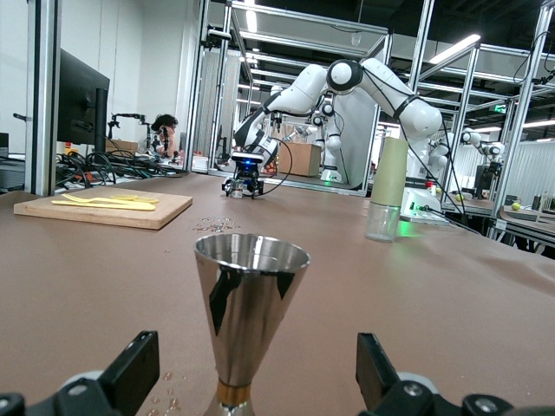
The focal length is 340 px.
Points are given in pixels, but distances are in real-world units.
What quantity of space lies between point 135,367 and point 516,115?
2.23m

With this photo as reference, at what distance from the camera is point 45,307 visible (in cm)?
28.7

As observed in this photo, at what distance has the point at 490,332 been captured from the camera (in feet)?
1.19

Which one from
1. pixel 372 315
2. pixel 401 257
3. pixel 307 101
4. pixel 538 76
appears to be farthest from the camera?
pixel 538 76

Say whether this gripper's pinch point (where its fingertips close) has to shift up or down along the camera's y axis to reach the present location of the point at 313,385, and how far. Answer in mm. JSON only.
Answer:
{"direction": "down", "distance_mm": 60}

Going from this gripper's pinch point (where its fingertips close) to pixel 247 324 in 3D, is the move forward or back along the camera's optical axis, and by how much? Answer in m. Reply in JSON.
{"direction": "back", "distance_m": 0.038}

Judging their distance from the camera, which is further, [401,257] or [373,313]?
[401,257]

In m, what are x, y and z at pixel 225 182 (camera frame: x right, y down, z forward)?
(-0.192, -0.103, 1.188)

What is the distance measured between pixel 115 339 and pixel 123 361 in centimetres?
15.7

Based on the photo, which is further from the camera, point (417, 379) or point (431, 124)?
point (431, 124)

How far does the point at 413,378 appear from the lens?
254mm

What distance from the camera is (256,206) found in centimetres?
100.7

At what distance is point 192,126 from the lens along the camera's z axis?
6.289ft

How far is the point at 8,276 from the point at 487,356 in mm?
468

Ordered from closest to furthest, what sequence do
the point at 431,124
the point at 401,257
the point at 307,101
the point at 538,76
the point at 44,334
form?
the point at 44,334, the point at 401,257, the point at 431,124, the point at 307,101, the point at 538,76

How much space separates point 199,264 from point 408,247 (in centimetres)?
69.1

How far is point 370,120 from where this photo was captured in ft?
8.59

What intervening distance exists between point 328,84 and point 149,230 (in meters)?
0.80

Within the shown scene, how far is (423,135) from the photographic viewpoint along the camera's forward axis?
1.02m

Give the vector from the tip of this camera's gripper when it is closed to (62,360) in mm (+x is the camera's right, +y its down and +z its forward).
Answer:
(-135, 38, 59)

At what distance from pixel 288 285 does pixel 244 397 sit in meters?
0.06

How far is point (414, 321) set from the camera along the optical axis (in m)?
0.36

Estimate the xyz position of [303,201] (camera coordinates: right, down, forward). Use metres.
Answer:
(0.090, -0.041, 1.335)

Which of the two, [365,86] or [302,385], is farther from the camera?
[365,86]

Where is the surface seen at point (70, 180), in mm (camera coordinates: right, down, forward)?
(-583, -86, 927)

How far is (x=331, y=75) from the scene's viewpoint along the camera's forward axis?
3.536 feet

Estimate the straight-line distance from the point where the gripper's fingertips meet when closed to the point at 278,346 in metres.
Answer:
0.13
